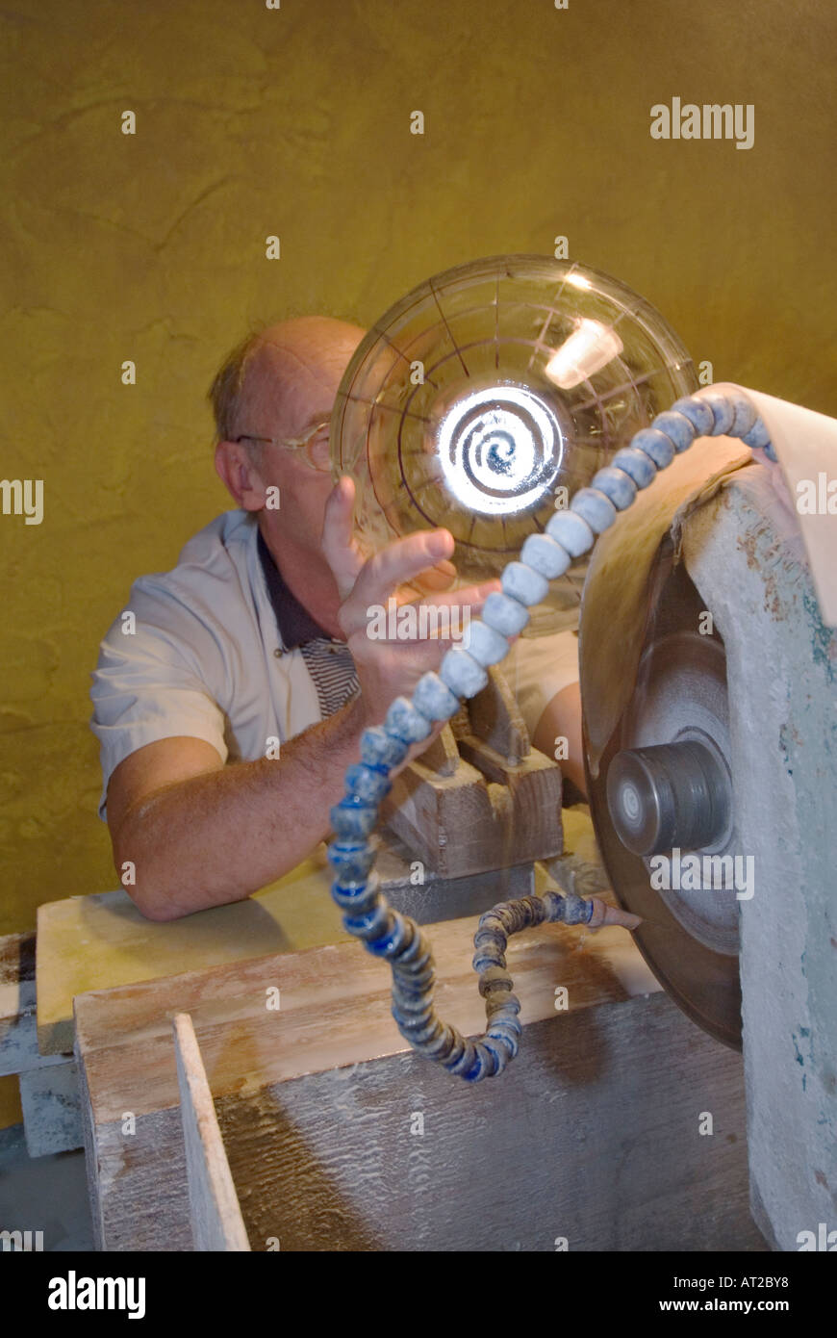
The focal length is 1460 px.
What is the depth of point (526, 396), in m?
0.899
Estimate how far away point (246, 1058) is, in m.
0.802
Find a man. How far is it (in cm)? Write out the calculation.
Position in the image: (267, 649)
Opposite edges: (188, 912), (359, 328)
Apparent span = √((359 - 188)² + (912 - 328)²) = 609 px
Real span ≈ 56.9 cm
Distance = focal length · real span / apparent span = 1460 · 56.9 / 609 = 136.4 cm
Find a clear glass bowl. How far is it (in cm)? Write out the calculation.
Position in the image: (497, 403)
Opposite edges: (356, 507), (647, 304)
Apparent span = √((647 - 356)² + (507 - 304)²) = 355 px
Real span ≈ 22.3 cm
Distance = focal length · real span / apparent span = 1460 · 22.3 / 355 = 91.7 cm
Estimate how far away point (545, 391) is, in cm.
89.8
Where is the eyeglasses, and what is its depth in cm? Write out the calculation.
Position in the image: (302, 443)
Opposite edges: (234, 438), (328, 447)
Apparent span = √((328 - 234)² + (447 - 438)²) = 94 px
Real span ≈ 8.9 cm
Distance = focal length · real span / apparent span = 1460 · 8.9 / 94 = 138.2 cm
